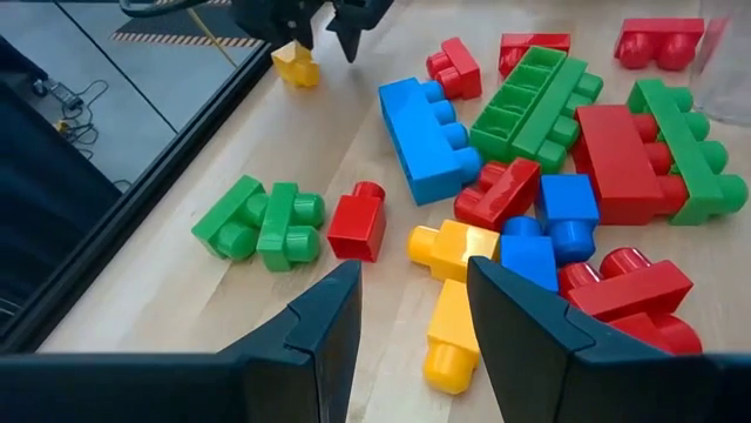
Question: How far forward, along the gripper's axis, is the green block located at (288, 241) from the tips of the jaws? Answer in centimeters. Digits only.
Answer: 15.6

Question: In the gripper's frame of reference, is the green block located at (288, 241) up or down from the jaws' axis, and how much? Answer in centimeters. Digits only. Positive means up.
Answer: -5.6

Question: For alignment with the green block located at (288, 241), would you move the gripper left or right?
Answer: left

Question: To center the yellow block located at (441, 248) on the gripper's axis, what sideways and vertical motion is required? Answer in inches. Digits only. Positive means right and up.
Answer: (+1.2, -1.9)

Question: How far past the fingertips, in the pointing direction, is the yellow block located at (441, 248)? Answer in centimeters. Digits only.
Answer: 12.9

